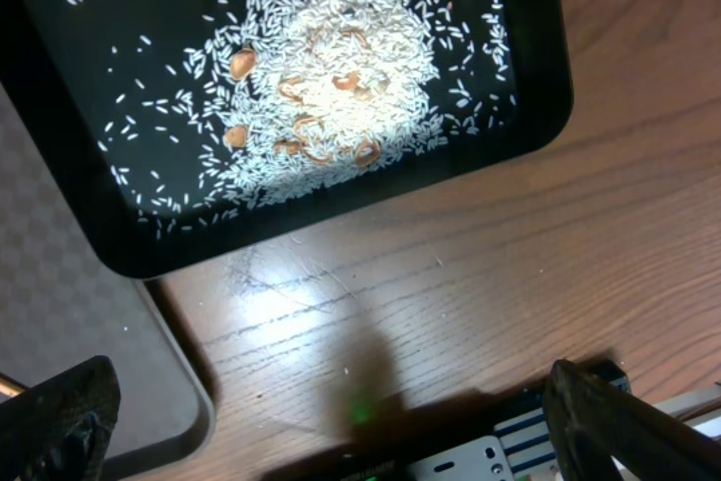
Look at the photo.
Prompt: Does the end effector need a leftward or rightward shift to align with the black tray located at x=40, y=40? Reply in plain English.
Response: It's left for the black tray located at x=40, y=40.

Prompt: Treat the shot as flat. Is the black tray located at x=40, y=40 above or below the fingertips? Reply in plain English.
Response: The black tray located at x=40, y=40 appears above the fingertips in the shot.

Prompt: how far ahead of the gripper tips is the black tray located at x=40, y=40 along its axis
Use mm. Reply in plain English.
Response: Something like 189 mm.

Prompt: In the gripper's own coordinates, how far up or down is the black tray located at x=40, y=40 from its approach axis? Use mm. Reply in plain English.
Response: Moving 72 mm up aligns it.

